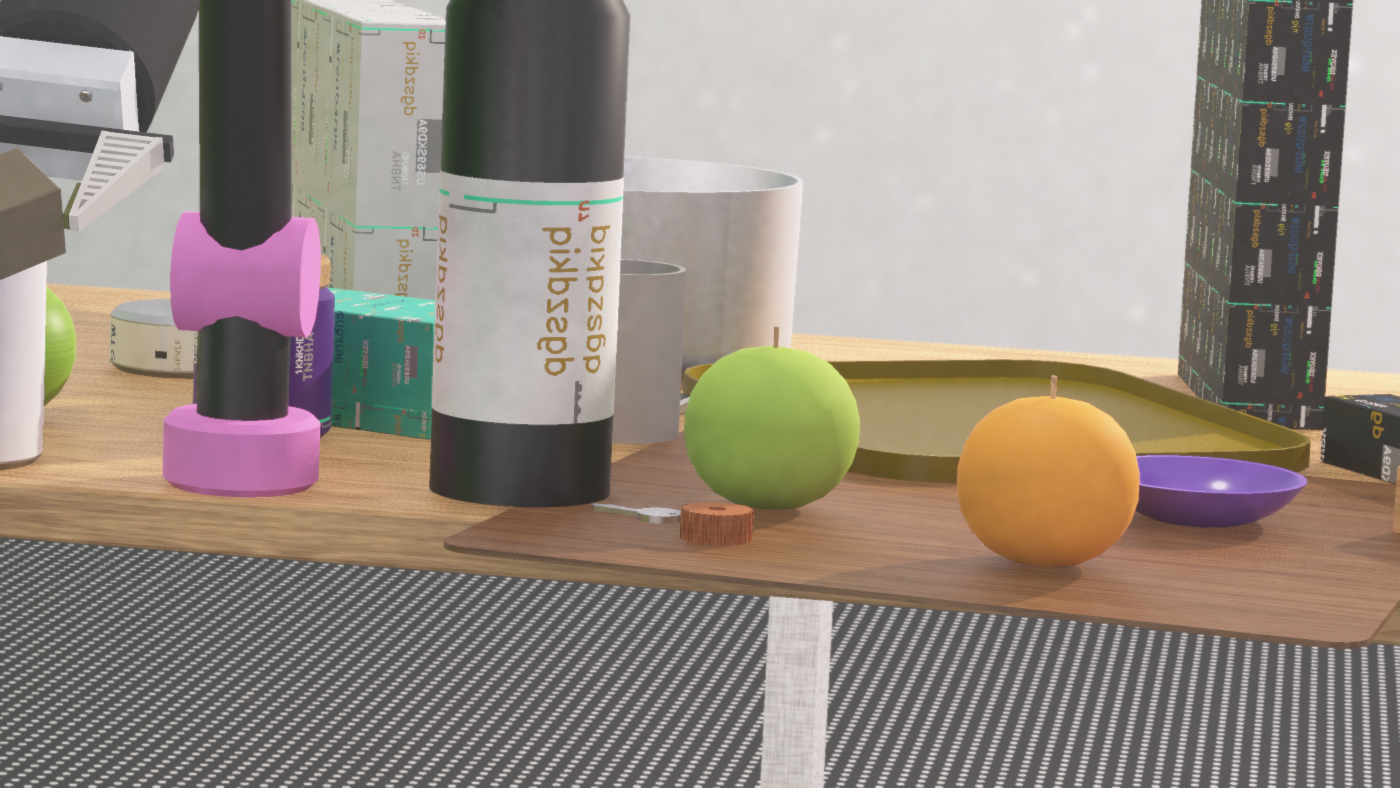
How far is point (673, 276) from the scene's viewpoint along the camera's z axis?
2072 millimetres

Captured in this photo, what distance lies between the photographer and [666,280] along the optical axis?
6.786 ft

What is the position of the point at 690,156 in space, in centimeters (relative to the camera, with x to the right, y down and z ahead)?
(-1.4, -34.0, 565.9)

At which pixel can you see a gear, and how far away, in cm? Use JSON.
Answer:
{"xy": [716, 523], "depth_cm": 180.7}

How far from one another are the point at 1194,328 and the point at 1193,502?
0.493 metres

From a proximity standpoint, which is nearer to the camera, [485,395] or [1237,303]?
[485,395]

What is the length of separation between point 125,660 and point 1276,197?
298.1cm

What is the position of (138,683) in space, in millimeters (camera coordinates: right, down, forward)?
(-689, 355, 4856)

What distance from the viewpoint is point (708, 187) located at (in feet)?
8.004

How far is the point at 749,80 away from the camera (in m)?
5.626

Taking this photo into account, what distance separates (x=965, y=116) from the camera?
556.9cm

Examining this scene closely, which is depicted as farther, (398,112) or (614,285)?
(398,112)

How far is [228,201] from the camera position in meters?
1.874

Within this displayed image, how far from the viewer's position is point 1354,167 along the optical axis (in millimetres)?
5466

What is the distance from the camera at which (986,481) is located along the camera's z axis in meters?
1.766

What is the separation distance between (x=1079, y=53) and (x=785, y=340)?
3.249 metres

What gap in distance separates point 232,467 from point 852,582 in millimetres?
327

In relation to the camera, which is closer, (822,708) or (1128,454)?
(1128,454)
